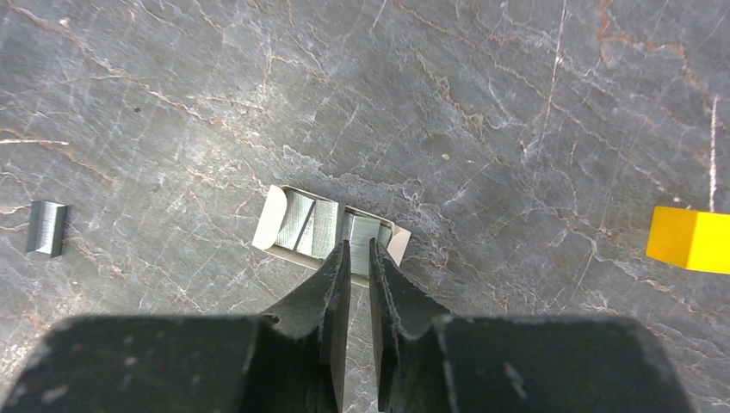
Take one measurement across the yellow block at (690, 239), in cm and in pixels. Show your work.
Physical size: about 2.5 cm
Opposite edges: (687, 268), (694, 211)
Size in pixels = sqrt((694 - 687)^2 + (268 - 211)^2) = 57 px
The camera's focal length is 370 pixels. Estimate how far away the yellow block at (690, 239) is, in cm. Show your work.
Depth = focal length * physical size / size in pixels = 370 * 2.5 / 57 = 16.2 cm
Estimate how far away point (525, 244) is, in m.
0.182
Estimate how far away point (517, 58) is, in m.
0.173
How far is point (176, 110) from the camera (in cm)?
17.7
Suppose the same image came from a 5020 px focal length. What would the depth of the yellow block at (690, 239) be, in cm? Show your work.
Depth = focal length * physical size / size in pixels = 5020 * 2.5 / 57 = 220.2 cm
